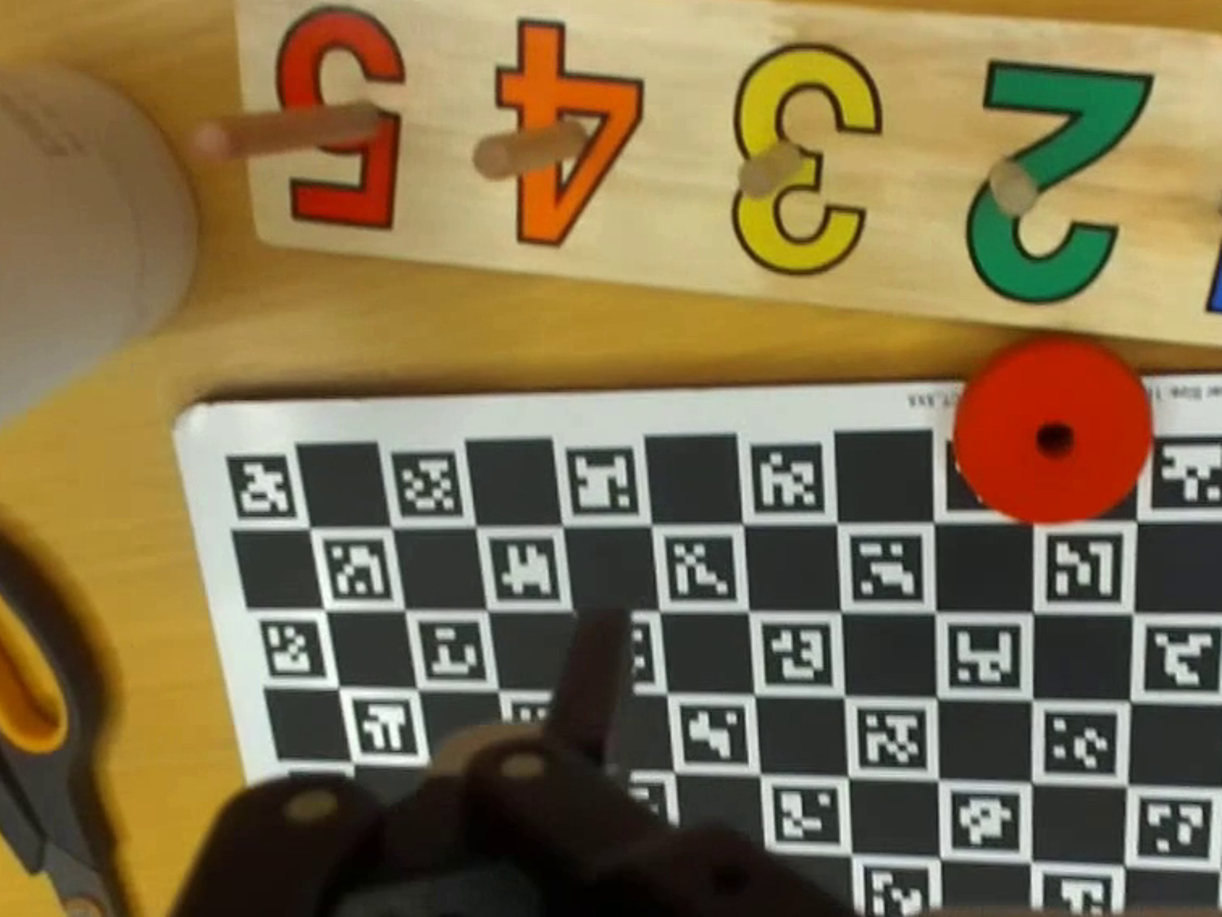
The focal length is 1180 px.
**Measure the width of the orange-red disc at (1051, 412) from the image. Report lengths in meters.**
0.036

**Depth of the wooden peg board from the viewer in meters?**
0.207

